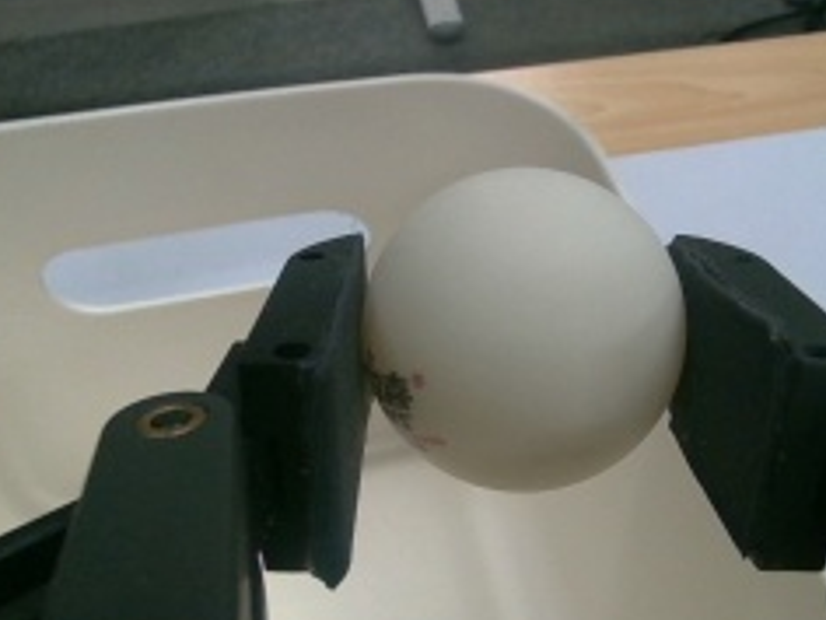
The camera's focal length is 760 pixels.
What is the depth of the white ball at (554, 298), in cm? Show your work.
Real size ≈ 4.4 cm
Edge pixels: (413, 440), (636, 217)
Size in the image = sqrt((636 - 413)^2 + (440 - 217)^2) = 315 px
Depth = focal length * real size / size in the image = 760 * 4.4 / 315 = 10.6 cm
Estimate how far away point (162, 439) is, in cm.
7.4
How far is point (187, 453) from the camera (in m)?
0.072
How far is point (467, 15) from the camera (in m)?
1.573
